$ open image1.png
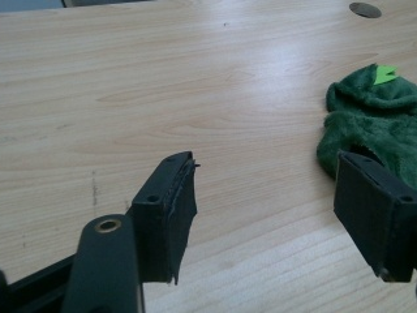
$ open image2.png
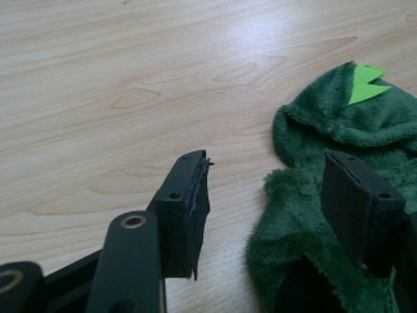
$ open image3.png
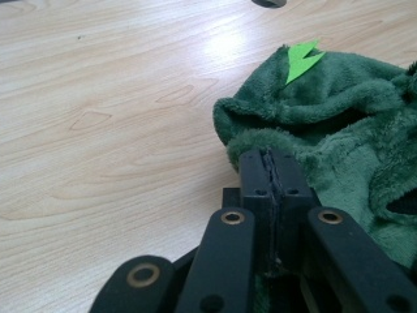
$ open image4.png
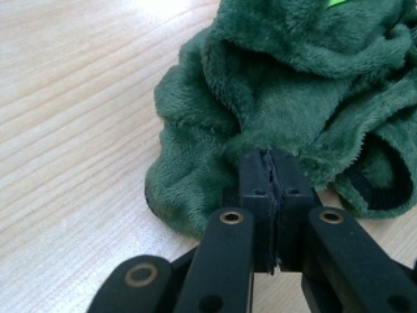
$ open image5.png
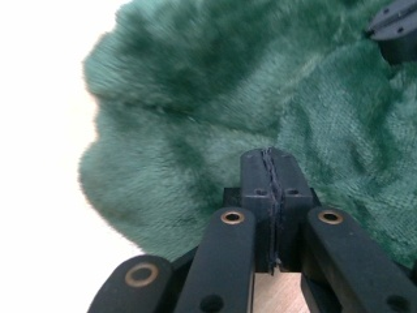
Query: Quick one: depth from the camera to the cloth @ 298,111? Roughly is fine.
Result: The depth is 5 inches.
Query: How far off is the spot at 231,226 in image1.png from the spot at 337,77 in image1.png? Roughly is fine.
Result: My estimate is 8 inches.
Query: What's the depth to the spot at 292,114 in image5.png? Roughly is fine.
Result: Maybe 5 inches.
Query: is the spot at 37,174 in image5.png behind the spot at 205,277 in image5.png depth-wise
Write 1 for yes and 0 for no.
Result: 1
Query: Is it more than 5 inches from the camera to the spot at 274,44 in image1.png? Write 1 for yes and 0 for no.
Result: 1
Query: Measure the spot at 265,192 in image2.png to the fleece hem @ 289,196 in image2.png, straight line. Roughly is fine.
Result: 1 inch
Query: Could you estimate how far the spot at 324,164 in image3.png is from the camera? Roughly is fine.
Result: It's 4 inches away.
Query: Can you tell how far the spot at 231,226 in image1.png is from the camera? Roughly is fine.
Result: It's roughly 8 inches from the lens.
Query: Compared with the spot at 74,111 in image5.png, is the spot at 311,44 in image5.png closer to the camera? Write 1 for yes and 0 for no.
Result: 1
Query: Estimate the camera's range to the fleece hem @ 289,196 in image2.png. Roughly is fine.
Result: 5 inches or so.
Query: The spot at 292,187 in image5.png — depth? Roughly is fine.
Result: Close to 3 inches.
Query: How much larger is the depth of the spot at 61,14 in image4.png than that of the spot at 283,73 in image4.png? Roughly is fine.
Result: It's 3 inches deeper.
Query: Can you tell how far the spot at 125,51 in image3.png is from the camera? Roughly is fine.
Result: I'd estimate 11 inches.
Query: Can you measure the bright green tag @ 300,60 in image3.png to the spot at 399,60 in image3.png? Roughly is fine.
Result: 9 inches
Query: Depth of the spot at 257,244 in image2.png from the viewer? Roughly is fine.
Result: Somewhere near 5 inches.
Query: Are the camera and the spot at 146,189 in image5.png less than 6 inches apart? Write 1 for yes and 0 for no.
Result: 1
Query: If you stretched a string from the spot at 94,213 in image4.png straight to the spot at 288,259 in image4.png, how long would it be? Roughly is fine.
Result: Straight line: 4 inches.
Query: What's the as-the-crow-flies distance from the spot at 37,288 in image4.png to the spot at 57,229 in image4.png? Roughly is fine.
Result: It's about 1 inch.
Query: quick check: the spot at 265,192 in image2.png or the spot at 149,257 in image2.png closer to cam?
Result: The closer one is the spot at 149,257 in image2.png.
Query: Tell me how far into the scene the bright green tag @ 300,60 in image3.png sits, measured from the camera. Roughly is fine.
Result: It's roughly 6 inches from the lens.
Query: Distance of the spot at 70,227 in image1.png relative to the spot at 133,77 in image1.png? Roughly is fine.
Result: 6 inches or so.
